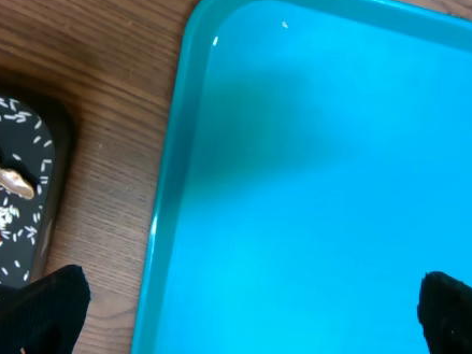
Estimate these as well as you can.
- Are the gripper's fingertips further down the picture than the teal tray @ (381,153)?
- Yes.
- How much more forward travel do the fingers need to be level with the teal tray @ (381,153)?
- About 0.146 metres.
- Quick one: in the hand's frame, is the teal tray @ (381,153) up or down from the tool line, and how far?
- It's 0.028 metres down in the gripper's frame.
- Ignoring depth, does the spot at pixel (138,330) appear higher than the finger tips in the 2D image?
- No.
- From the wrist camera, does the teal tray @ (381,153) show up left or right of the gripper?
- Going by the photo, right.
